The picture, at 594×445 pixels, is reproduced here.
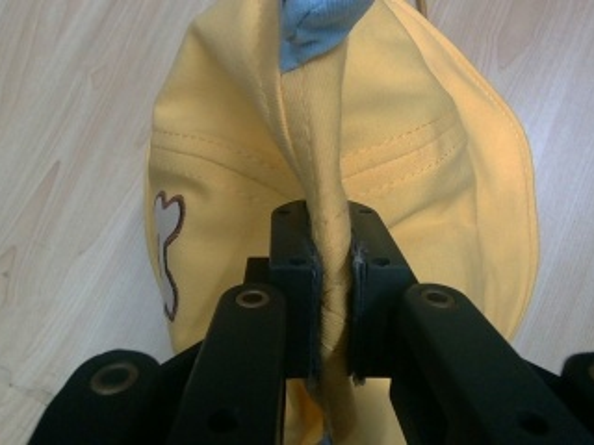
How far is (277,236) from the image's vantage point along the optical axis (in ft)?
0.303

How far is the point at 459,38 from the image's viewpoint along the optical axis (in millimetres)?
303

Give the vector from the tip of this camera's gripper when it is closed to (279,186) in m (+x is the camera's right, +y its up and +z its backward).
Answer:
(-0.012, 0.021, -0.031)

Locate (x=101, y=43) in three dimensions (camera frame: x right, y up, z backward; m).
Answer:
(-0.159, 0.145, -0.320)

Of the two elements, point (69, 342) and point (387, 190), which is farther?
point (69, 342)

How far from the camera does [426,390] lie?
66mm

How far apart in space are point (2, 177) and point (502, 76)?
388 millimetres

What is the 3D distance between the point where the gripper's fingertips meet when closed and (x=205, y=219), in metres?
0.051

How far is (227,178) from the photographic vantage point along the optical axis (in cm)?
14.6

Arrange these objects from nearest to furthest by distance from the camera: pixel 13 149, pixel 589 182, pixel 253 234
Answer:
pixel 253 234
pixel 589 182
pixel 13 149

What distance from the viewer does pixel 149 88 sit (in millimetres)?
312

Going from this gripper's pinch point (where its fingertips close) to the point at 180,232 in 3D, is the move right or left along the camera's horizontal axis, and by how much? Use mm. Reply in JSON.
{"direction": "left", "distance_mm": 48}

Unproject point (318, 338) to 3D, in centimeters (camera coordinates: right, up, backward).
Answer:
(0.5, -2.5, -8.7)

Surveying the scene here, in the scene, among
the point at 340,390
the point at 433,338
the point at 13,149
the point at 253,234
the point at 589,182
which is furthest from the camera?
the point at 13,149

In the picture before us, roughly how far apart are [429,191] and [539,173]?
17.1 centimetres

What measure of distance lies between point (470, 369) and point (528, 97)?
0.298 m

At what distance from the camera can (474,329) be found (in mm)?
66

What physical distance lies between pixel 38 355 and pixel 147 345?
0.272ft

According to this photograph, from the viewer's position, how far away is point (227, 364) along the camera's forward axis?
0.058 m

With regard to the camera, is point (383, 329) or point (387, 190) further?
point (387, 190)

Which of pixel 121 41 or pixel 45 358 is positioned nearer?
pixel 45 358

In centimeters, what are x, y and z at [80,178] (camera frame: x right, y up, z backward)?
(-16.7, 3.4, -30.4)

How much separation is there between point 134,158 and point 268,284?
0.841 ft

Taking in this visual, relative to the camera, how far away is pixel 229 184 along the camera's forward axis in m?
0.146

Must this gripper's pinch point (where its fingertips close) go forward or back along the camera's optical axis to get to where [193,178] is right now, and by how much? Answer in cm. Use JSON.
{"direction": "forward", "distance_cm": 3.2}

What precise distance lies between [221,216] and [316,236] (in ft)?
0.210

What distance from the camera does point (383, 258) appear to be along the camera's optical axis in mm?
83
